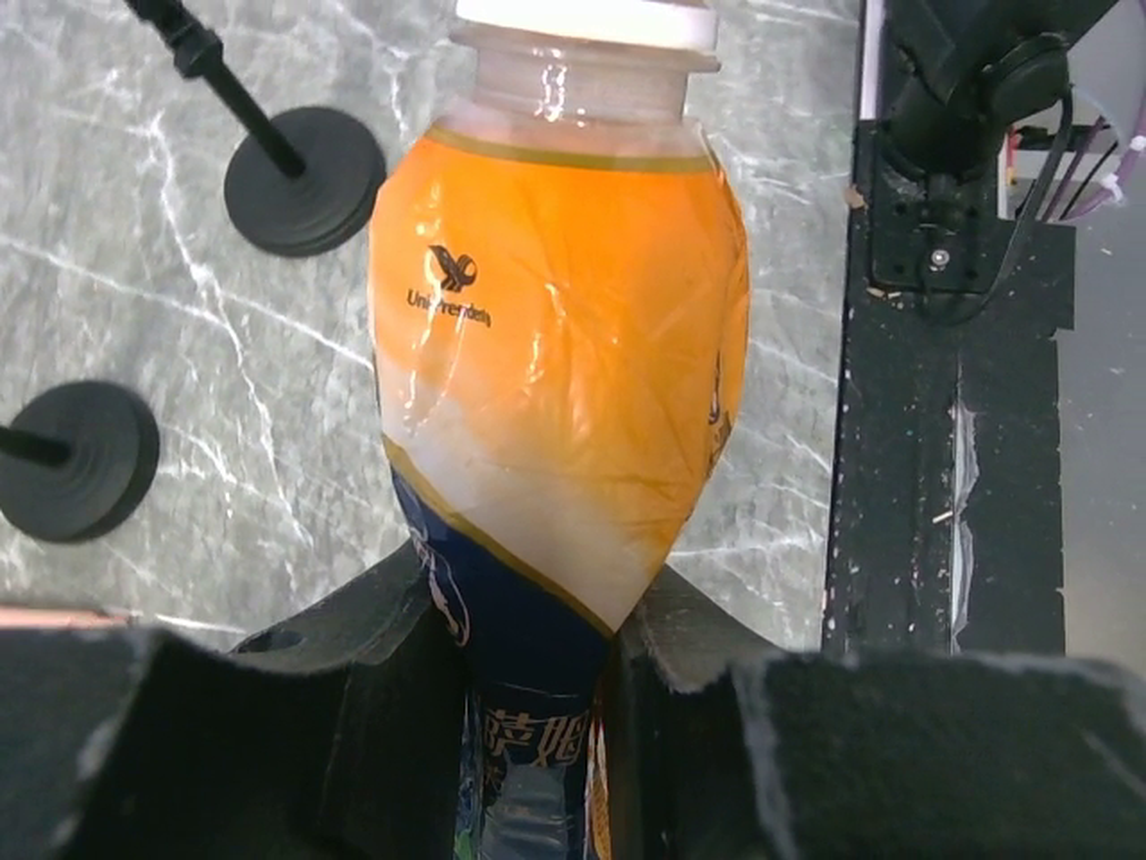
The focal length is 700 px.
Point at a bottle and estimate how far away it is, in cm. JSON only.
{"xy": [559, 255], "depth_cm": 7.5}
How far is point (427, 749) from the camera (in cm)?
9.5
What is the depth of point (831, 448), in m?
0.399
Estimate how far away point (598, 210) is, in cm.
7.5
